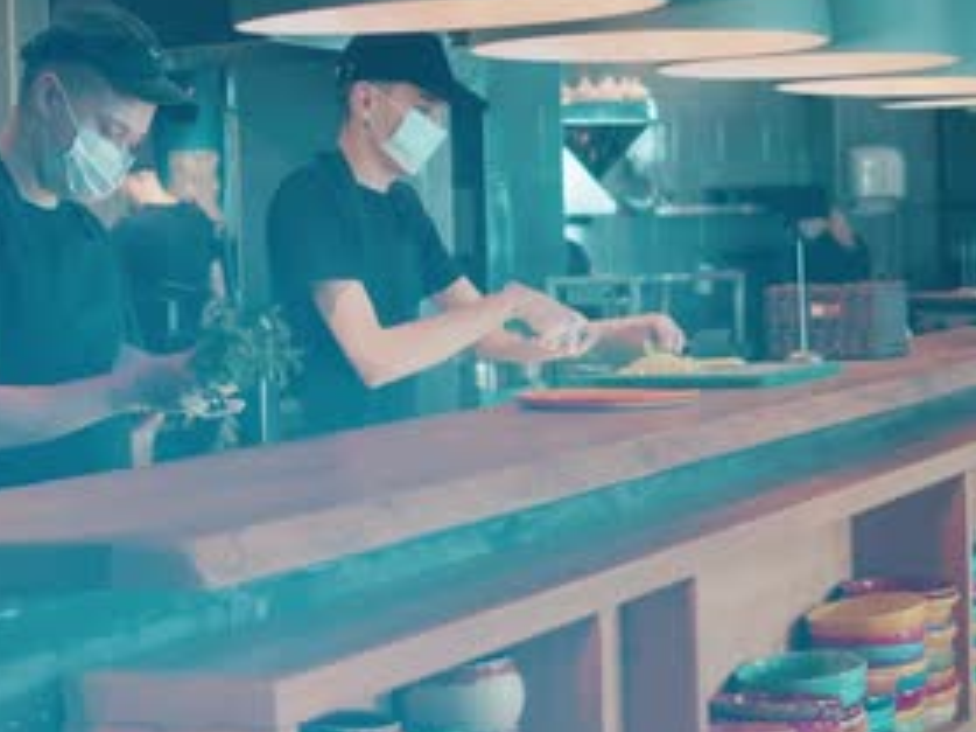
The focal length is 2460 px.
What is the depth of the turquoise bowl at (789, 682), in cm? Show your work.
Edges: (732, 673), (867, 689)
Actual span ≈ 22.7 cm
Span in the image = sqrt((867 - 732)^2 + (689 - 673)^2) = 136 px
Depth = focal length * actual span / span in the image = 2460 * 22.7 / 136 = 410.6 cm
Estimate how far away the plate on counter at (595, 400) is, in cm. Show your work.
Edges: (516, 398), (697, 398)
Actual span ≈ 29.8 cm
Span in the image = 697 - 516 = 181 px
Depth = focal length * actual span / span in the image = 2460 * 29.8 / 181 = 405.0 cm
